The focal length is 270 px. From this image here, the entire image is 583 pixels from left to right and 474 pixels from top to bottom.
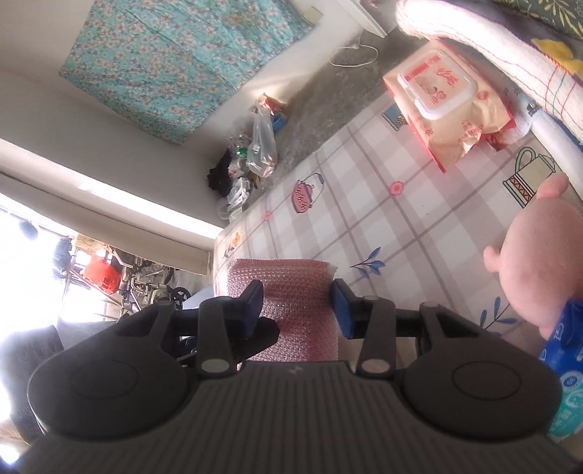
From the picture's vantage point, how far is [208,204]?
1.964 m

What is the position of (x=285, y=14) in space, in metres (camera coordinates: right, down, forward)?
(-0.065, -1.192, 1.209)

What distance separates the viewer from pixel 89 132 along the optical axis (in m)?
1.442

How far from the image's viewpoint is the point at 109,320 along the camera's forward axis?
255.5 centimetres

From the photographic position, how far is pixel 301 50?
153.6 cm

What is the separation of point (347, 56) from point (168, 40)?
1131mm

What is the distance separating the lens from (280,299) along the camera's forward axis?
5.13 inches

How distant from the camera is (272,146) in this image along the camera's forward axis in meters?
1.737

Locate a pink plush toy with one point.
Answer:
(539, 248)

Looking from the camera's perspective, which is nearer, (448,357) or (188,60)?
(448,357)

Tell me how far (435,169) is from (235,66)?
165.7 centimetres

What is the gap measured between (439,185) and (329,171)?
0.206 metres

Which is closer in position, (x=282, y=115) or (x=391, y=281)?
(x=391, y=281)

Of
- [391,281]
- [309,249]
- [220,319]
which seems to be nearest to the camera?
[220,319]

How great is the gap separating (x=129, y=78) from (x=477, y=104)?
6.645 feet

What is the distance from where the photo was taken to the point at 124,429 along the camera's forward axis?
33mm

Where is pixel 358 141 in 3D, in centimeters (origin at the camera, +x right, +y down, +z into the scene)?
(10.2, -13.8, 43.2)

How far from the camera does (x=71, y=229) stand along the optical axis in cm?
141.3
